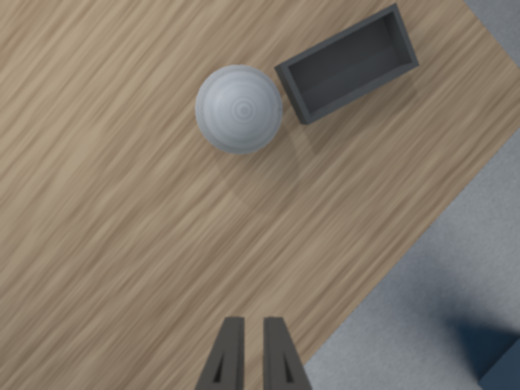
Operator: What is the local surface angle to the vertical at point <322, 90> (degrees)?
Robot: 90
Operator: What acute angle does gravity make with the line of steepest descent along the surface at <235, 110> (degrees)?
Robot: 80
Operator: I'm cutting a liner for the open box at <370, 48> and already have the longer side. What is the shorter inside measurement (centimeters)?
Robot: 4.8
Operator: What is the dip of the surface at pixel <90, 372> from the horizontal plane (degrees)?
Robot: 0
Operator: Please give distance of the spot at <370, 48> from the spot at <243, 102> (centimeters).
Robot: 15.1
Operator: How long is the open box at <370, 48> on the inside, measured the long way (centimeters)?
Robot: 10.4
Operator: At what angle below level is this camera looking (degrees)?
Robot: 76
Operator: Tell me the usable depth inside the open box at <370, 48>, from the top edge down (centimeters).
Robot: 2.2
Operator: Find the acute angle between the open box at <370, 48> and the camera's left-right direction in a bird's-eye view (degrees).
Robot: 27
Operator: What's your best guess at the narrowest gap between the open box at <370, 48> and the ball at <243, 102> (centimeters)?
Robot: 1.4
